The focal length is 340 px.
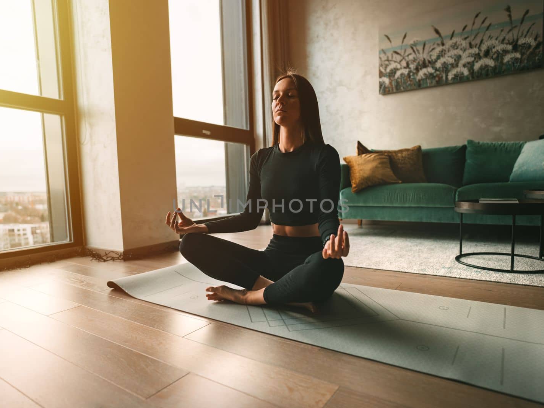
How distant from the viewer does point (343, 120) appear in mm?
4294

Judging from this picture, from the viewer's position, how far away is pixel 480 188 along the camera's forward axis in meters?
2.77

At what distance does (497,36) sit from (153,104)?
340cm

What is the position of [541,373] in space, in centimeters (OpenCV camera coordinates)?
(67, 42, 87)

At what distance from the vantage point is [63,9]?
2524mm

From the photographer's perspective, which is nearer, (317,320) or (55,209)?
(317,320)

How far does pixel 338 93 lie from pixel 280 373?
3964 mm

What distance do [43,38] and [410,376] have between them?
3.10 metres

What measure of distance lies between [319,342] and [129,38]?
2.46 meters

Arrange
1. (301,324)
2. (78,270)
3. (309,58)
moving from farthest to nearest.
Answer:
1. (309,58)
2. (78,270)
3. (301,324)

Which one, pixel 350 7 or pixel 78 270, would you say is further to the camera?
pixel 350 7

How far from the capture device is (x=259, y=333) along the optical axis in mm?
1160

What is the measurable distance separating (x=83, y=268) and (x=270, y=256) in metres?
1.43

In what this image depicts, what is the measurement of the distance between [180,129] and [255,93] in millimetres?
1432

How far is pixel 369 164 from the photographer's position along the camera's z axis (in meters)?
3.37

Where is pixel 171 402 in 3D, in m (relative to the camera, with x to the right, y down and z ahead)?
(-0.23, 0.46, 0.78)

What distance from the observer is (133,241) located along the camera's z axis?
2.50 meters

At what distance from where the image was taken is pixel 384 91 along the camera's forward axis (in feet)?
13.2

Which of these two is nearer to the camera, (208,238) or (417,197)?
(208,238)

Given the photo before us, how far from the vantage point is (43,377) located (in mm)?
884

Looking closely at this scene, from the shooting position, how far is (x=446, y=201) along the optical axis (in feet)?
9.55

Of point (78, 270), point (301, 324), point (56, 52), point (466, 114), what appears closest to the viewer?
point (301, 324)

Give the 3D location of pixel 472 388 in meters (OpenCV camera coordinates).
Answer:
(0.47, 0.44, 0.82)
